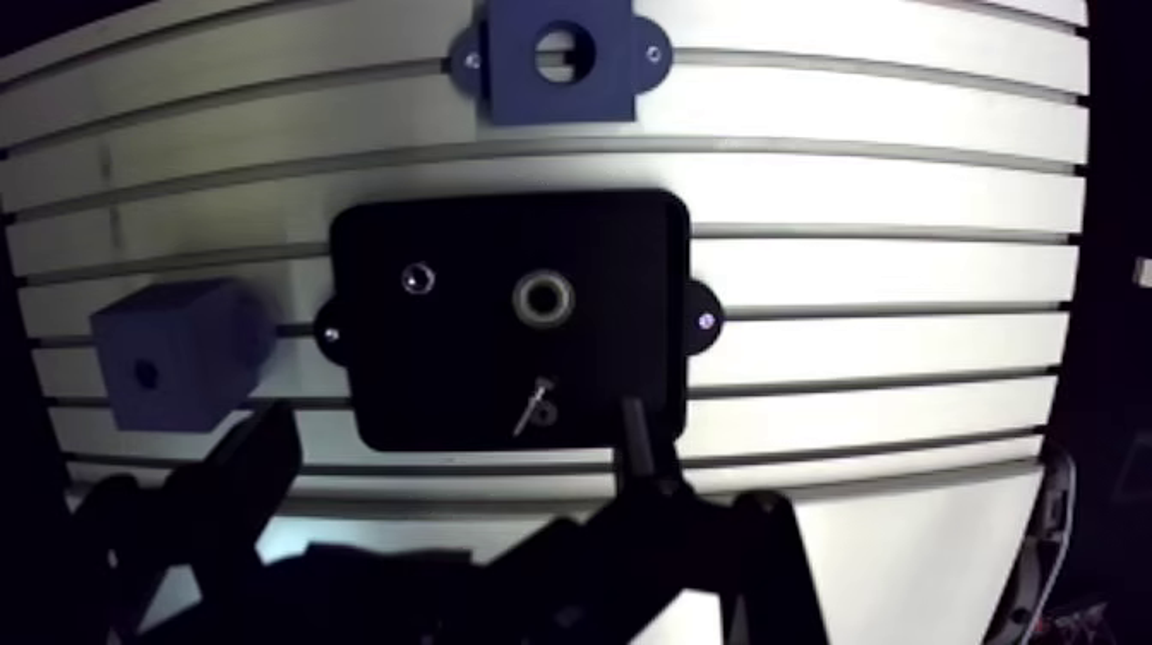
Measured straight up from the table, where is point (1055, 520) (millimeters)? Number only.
21
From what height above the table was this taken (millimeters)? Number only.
368
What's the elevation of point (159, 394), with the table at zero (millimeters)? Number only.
72
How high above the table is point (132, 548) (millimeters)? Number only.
272
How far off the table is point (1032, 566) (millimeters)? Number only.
17
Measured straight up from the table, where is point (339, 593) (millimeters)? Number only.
295
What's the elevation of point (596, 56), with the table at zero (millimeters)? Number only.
25
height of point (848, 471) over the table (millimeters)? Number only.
0
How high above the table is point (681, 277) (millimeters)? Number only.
17
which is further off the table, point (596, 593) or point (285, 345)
point (596, 593)
